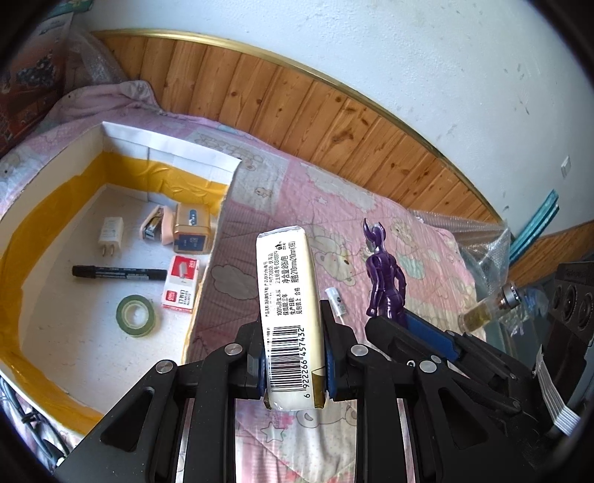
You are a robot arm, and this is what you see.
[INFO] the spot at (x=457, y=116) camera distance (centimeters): 44.2
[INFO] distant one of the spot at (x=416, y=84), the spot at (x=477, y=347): spot at (x=416, y=84)
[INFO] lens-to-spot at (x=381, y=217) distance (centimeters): 58.4
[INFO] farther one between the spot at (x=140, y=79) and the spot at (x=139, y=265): spot at (x=140, y=79)
